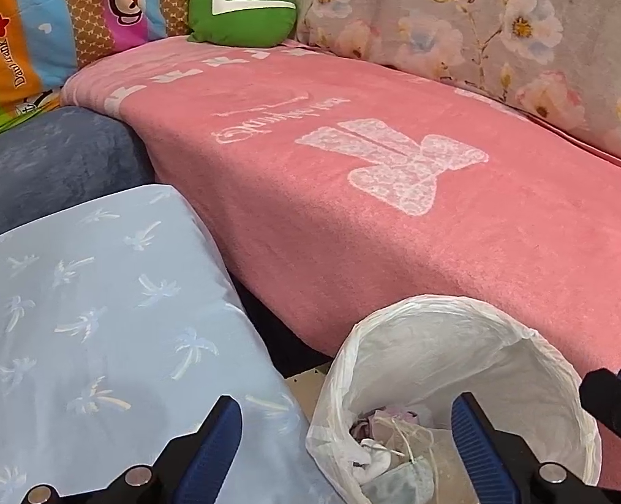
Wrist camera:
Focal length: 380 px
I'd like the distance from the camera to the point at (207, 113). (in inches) 22.8 inches
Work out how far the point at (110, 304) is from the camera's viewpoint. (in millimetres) 327 millimetres
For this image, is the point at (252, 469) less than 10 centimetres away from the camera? no
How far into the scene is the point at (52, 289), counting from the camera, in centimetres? 33.3 centimetres
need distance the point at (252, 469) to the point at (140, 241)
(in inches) 11.1 inches
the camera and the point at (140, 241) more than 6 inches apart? yes
